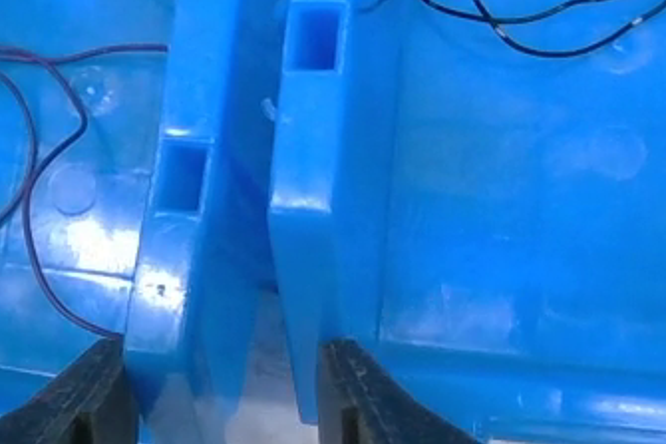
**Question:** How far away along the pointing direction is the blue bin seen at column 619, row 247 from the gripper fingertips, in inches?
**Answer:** Still 2.4 in.

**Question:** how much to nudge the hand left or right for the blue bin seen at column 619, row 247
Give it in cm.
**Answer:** Estimate: 10.7 cm to the right.

